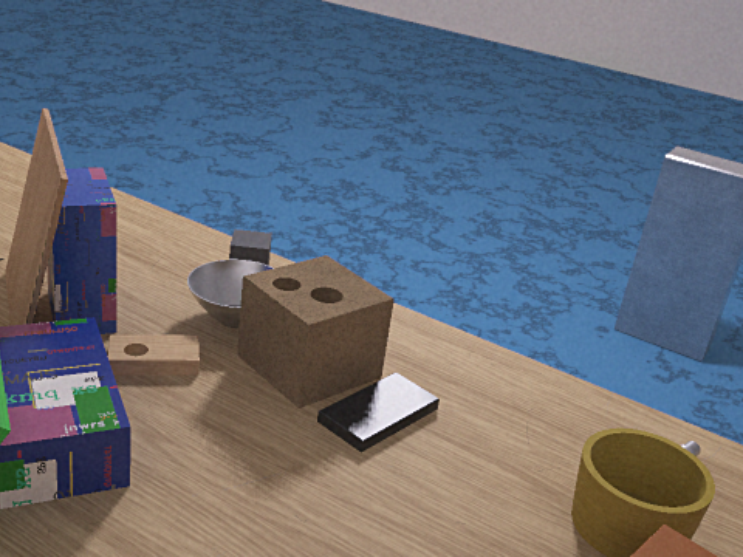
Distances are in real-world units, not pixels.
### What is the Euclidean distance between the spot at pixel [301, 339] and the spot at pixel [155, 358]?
about 0.114 meters

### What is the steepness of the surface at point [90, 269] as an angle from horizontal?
about 90 deg

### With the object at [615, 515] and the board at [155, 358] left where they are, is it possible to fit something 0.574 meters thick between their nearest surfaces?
no

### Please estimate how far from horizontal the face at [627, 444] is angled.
about 86 deg

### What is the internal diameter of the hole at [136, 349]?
about 0.018 meters

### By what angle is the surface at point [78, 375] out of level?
about 0 deg

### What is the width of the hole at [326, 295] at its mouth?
about 0.024 meters

